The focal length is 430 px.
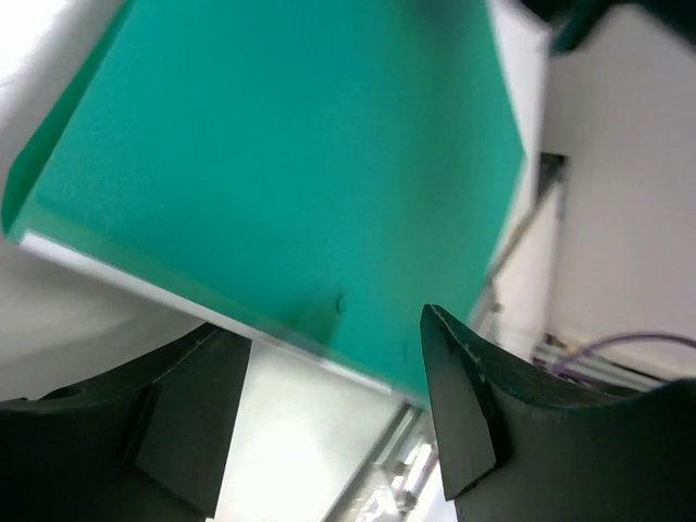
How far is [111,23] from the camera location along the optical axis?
102 millimetres

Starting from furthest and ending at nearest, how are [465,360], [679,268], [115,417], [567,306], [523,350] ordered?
1. [567,306]
2. [523,350]
3. [679,268]
4. [465,360]
5. [115,417]

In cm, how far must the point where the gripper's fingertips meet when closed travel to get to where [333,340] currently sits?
4.2

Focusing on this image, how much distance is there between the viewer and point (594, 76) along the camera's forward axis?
444 mm

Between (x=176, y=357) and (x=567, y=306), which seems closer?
(x=176, y=357)

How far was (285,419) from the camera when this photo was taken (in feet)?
0.676

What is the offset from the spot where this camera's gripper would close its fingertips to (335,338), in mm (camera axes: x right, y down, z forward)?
(-1, 15, 39)

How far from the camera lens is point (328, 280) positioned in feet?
0.590

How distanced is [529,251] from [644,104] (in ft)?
0.614

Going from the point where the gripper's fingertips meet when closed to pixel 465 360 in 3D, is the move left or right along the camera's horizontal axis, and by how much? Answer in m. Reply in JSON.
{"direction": "right", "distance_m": 0.031}

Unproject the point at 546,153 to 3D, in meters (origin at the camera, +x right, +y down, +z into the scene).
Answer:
(0.242, -0.140, 0.522)

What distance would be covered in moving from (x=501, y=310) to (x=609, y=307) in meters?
0.278

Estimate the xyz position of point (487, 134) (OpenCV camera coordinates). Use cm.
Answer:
(9.7, -9.4, 30.0)

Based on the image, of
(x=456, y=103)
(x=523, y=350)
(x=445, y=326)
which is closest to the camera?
(x=445, y=326)

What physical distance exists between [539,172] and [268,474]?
45.5cm

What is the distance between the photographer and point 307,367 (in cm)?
20.9

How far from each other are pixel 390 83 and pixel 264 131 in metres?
0.081

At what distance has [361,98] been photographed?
0.178 m

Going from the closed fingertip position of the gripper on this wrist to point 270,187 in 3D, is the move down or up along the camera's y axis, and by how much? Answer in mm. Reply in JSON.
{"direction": "up", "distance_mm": 43}

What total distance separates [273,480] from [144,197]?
162mm

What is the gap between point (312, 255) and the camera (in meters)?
0.169

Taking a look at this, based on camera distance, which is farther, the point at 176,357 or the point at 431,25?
the point at 431,25

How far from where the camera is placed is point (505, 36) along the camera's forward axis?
0.292 metres

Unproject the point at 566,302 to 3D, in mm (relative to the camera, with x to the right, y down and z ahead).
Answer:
(332, 56, 653)

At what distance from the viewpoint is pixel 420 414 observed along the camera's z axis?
0.334 metres

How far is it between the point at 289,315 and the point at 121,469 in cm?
9.6

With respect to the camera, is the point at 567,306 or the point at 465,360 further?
the point at 567,306
